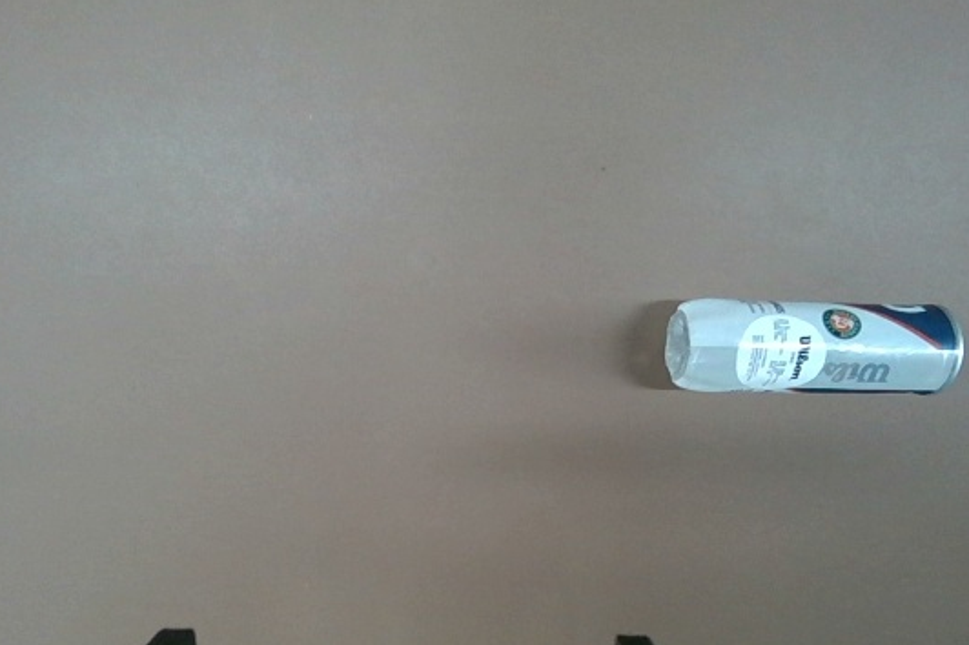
Q1. check: width of the can < 140 mm? (yes/no)
A1. Yes.

Q2. What's the end-to-end length of the can (millimeters)?
A2. Roughly 228 mm.

